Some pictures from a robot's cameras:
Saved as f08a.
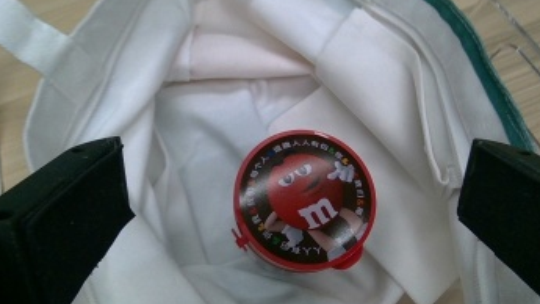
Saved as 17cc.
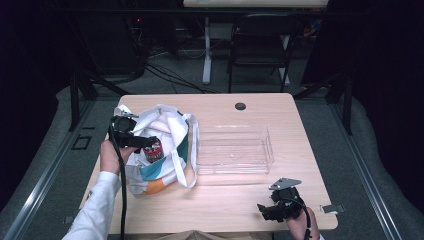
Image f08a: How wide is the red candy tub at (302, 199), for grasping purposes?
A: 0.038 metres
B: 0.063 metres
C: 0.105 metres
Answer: B
